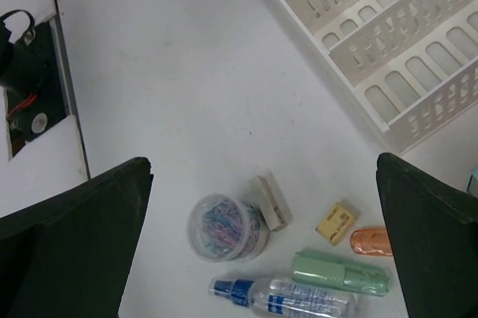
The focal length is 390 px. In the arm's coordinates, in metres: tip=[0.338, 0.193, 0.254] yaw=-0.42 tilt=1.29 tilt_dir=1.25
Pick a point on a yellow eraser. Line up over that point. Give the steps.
Yellow eraser: pixel (339, 220)
Where the gripper would land: (359, 229)
Error right in the image ≈ -0.017 m
Error up in the image ≈ 0.008 m
Image right, in the arm's axes = (cos(yaw), sin(yaw)) = (cos(-0.42), sin(-0.42)) = (0.913, -0.408)
Image up, in the arm's axes = (-sin(yaw), cos(yaw)) = (0.408, 0.913)
Move = error right × image right + error up × image up = -0.017 × (0.913, -0.408) + 0.008 × (0.408, 0.913) = (-0.012, 0.014) m
Goal = tip + move = (0.338, 0.193) + (-0.012, 0.014) = (0.326, 0.207) m
Distance to move = √((-0.012)² + 0.014²) = 0.018 m
Lined up before the move (within 0.02 m)? 0.018 < 0.02, so yes
